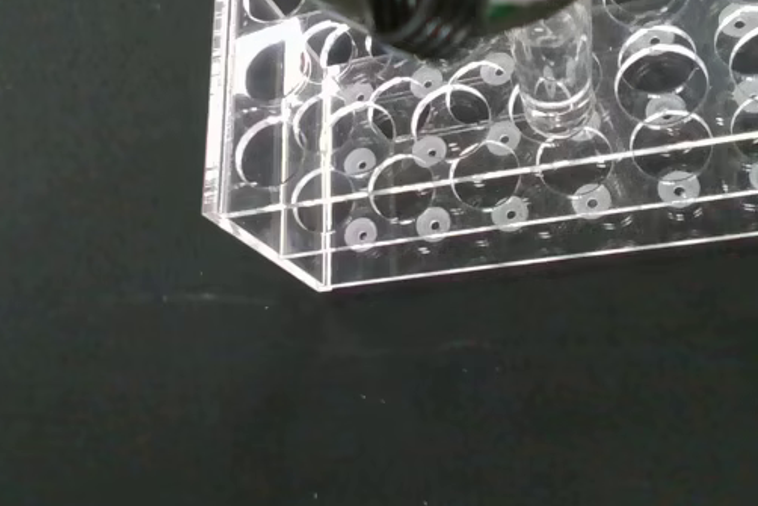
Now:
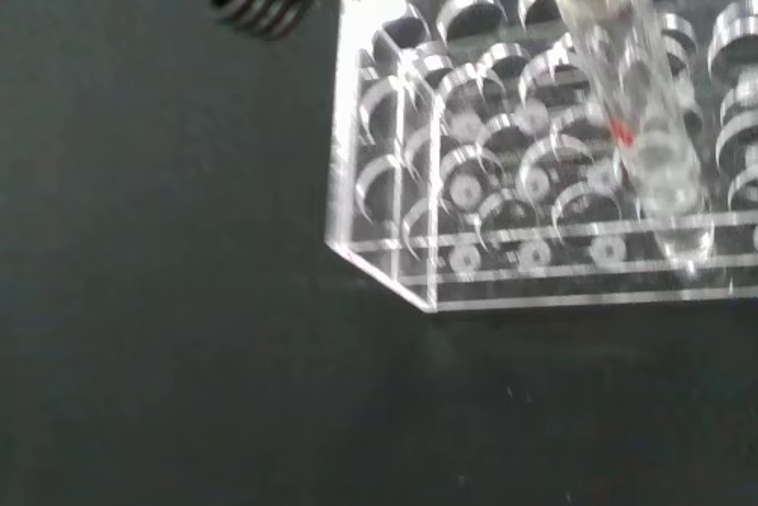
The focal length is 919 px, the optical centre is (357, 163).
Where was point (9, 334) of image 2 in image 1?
out of view
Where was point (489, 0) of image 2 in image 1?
moved
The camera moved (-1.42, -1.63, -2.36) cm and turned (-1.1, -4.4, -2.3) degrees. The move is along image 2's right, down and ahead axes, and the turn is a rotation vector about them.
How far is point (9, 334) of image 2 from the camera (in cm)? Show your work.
Match in image 1: out of view, so can't triangulate
Estimated depth ≈ 39.7 cm
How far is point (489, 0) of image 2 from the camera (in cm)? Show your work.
Match in image 1: it moved, so can't triangulate
Estimated depth ≈ 34.3 cm
